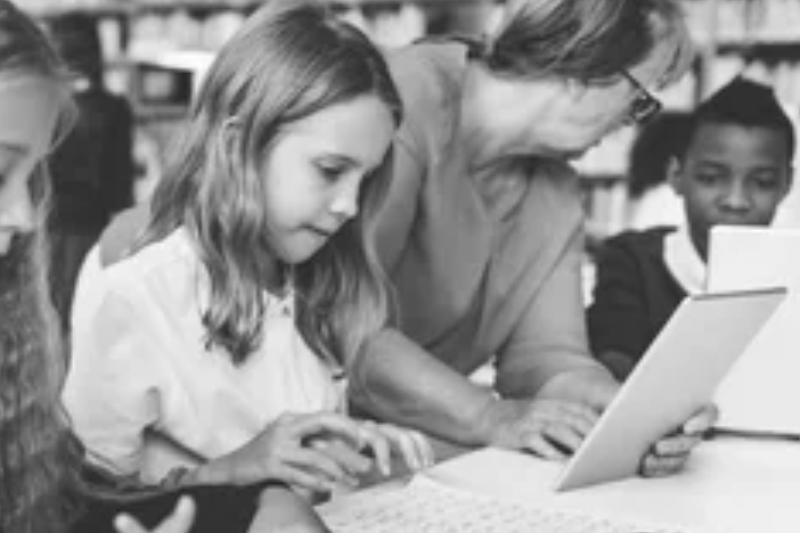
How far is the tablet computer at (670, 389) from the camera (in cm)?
134.2
